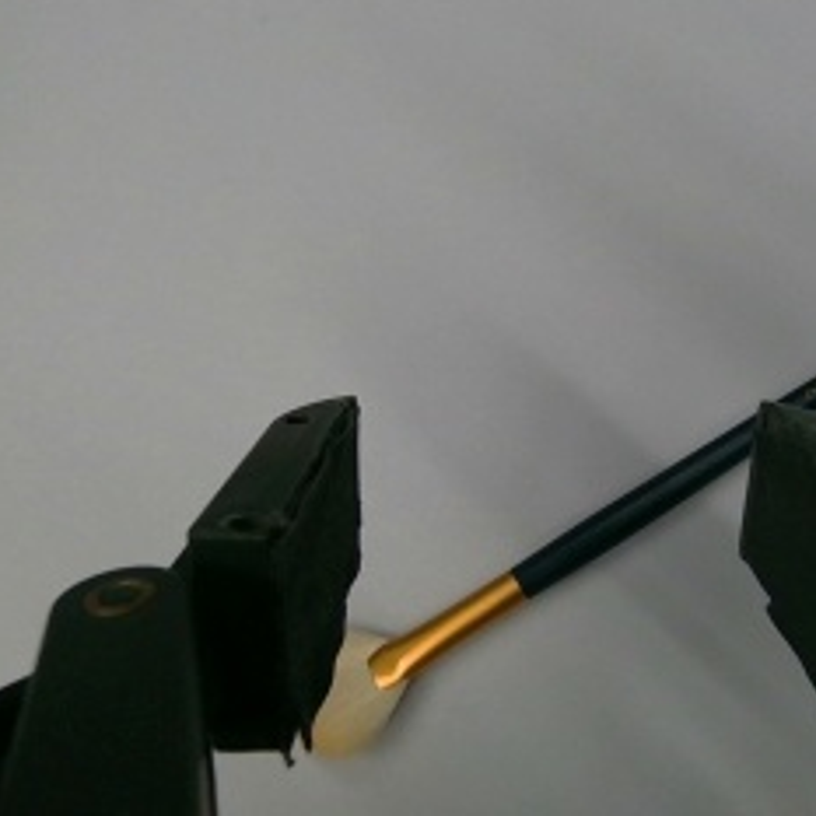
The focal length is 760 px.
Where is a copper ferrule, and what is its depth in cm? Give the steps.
Pixel: (400, 660)
Endpoints: (371, 677), (519, 588)
Apparent size = √((519 - 371)² + (677 - 588)²) = 173 px
Actual size ≈ 3.5 cm
Depth = focal length × actual size / apparent size = 760 × 3.5 / 173 = 15.4 cm
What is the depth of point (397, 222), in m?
0.19
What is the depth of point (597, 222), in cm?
18.1
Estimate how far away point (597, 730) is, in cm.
15.0
